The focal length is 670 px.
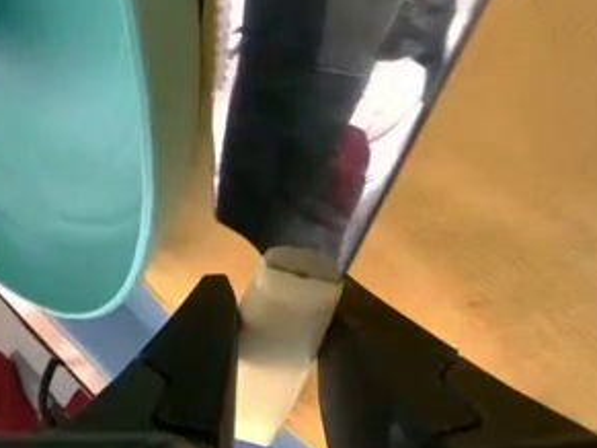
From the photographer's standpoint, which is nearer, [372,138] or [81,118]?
[372,138]

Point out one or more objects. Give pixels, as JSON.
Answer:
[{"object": "mirror-like blade", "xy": [335, 81]}]

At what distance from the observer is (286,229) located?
90 mm

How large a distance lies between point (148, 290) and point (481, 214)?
146mm

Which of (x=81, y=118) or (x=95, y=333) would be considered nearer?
(x=81, y=118)

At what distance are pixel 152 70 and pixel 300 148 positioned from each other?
42mm

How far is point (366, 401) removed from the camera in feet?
0.254

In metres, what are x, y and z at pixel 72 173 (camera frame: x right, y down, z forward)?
(-0.068, -0.015, 0.194)

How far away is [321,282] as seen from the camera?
0.302ft

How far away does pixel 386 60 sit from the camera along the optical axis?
75mm

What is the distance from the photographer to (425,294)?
133 millimetres

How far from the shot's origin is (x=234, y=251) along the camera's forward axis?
0.573ft

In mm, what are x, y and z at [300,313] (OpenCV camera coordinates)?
(0, 12, 92)

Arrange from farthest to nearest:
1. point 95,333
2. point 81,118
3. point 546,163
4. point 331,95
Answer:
point 95,333, point 81,118, point 546,163, point 331,95

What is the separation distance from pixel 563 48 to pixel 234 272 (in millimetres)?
111

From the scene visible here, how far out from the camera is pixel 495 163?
0.106m

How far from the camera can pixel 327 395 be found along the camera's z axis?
9.4 cm

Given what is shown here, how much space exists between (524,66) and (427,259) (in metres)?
0.044
